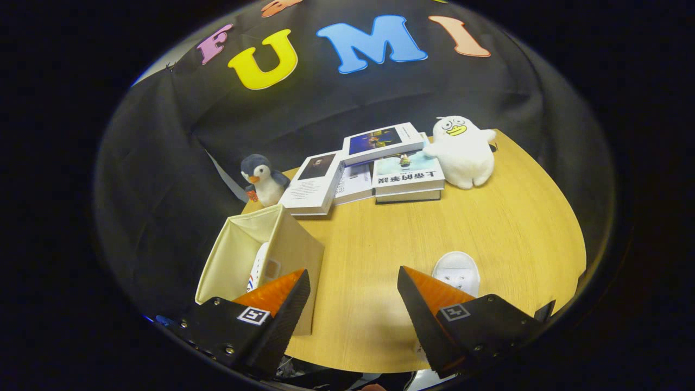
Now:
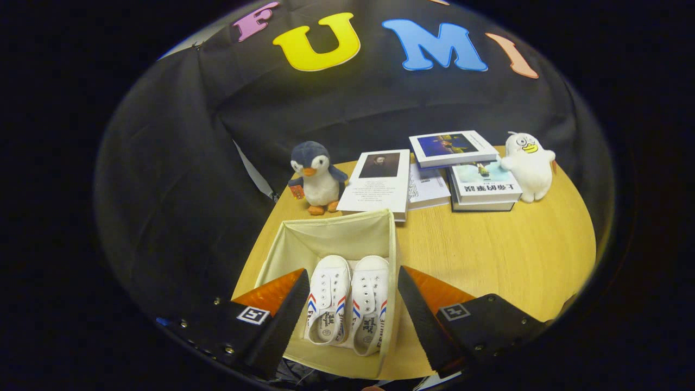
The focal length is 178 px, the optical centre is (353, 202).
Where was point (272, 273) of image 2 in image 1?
[219, 256]
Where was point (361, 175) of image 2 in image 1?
[300, 177]
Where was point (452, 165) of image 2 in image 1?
[374, 159]
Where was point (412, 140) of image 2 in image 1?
[346, 140]
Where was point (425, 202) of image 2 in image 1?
[349, 196]
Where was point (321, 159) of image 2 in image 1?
[261, 168]
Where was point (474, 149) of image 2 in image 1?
[399, 140]
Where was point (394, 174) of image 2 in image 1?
[324, 173]
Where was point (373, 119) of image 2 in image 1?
[320, 125]
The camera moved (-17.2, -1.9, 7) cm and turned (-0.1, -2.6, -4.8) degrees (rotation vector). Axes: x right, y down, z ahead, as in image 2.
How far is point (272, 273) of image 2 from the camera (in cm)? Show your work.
In image 1: (219, 256)
Lens distortion: too large to triangulate
Estimated depth: about 25.1 cm
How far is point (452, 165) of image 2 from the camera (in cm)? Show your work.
In image 1: (374, 159)
Lens distortion: too large to triangulate
Estimated depth: about 42.6 cm
